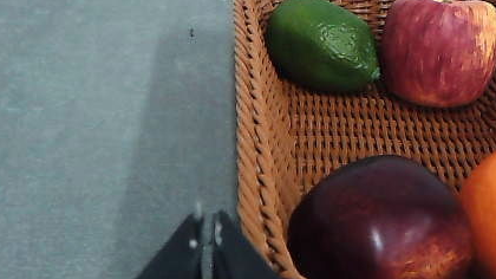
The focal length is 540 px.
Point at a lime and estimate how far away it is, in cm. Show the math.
Pixel: (321, 43)
Opposite edges: (269, 20), (379, 75)
Span in the image = sqrt((379 - 269)**2 + (75 - 20)**2) = 123 px
Actual span ~ 8.1 cm
Depth = focal length * actual span / span in the image = 540 * 8.1 / 123 = 35.6 cm
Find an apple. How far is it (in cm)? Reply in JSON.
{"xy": [442, 49], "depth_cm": 32.1}
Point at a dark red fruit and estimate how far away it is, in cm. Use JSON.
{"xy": [380, 231], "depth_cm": 19.4}
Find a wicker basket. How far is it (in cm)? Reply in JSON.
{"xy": [274, 173], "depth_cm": 22.8}
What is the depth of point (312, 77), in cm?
35.8
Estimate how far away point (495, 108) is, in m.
0.347
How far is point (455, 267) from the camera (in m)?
0.199
